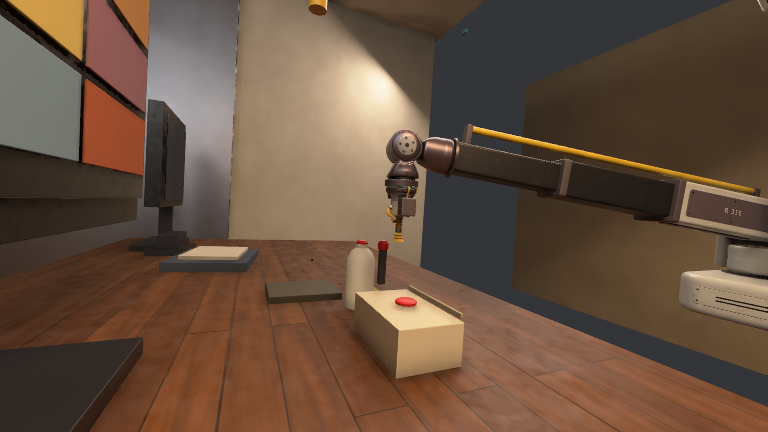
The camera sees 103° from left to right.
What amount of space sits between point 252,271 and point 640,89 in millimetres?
3743

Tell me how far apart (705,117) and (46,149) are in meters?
3.788

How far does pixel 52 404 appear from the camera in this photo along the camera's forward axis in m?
0.345

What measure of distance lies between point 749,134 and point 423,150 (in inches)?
124.89

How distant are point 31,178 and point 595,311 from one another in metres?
4.047

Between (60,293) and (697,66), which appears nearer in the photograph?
(60,293)

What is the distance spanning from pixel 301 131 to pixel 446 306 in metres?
2.287

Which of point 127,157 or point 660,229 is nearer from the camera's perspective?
point 127,157

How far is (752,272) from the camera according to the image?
0.742 m

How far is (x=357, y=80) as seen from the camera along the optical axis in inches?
106.91

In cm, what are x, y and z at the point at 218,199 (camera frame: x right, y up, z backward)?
(-118.8, 11.8, -221.1)

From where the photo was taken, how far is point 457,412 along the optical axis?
16.58 inches

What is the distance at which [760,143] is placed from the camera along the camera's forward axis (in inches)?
88.35

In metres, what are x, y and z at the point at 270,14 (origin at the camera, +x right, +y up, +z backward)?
(-0.888, 1.576, -2.409)

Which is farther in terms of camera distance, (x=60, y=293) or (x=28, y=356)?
(x=60, y=293)

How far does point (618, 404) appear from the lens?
463 mm

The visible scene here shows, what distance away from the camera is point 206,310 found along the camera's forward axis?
739 mm

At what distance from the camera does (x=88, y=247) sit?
1.936 meters

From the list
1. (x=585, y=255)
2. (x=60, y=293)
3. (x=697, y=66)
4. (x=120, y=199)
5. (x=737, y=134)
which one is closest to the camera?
(x=120, y=199)

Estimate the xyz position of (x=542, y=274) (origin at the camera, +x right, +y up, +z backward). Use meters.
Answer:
(1.978, -0.730, -3.844)

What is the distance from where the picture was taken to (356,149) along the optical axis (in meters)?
2.744

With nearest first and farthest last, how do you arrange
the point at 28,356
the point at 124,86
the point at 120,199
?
the point at 28,356
the point at 124,86
the point at 120,199

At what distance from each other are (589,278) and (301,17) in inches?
148.33
